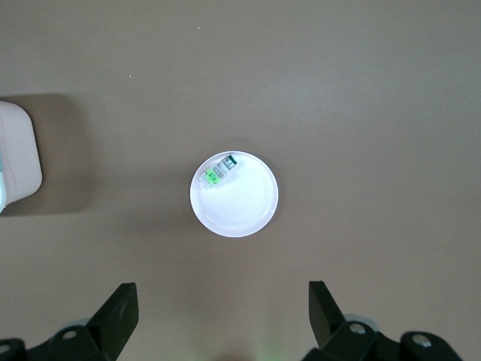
### To pick up the pink plate, how wide is it across?
18.6 cm

### Depth to the small green-and-silver switch, please.
59.0 cm

### How much distance separates the camera from the box?
54.9 cm

### camera to the pink plate distance pls
62.5 cm

